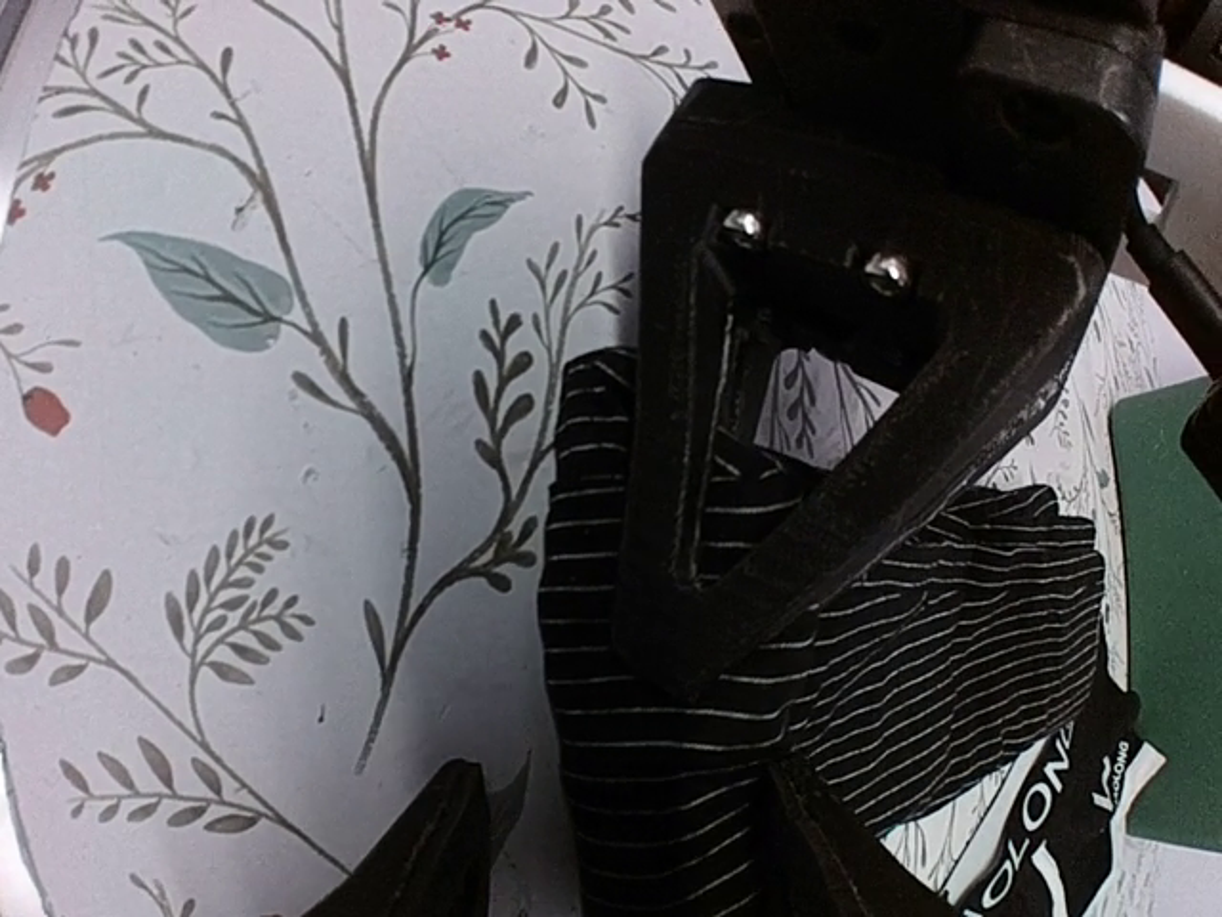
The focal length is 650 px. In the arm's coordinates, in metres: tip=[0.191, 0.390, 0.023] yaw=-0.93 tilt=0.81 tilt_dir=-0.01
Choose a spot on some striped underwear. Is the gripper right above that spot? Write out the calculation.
Striped underwear: at (951, 660)
Spot straight below the gripper: (622, 786)
Error right in the image ≈ 0.107 m
Error up in the image ≈ 0.005 m
Image right, in the arm's axes = (cos(yaw), sin(yaw)) = (cos(-0.93), sin(-0.93)) = (0.598, -0.802)
Image up, in the arm's axes = (-sin(yaw), cos(yaw)) = (0.802, 0.598)
Move = error right × image right + error up × image up = 0.107 × (0.598, -0.802) + 0.005 × (0.802, 0.598) = (0.068, -0.083) m
Goal = tip + move = (0.191, 0.390) + (0.068, -0.083) = (0.259, 0.307) m
Length of the move = √(0.068² + (-0.083)²) = 0.107 m
Lined up (within 0.02 m)? 0.107 ≥ 0.02, so no
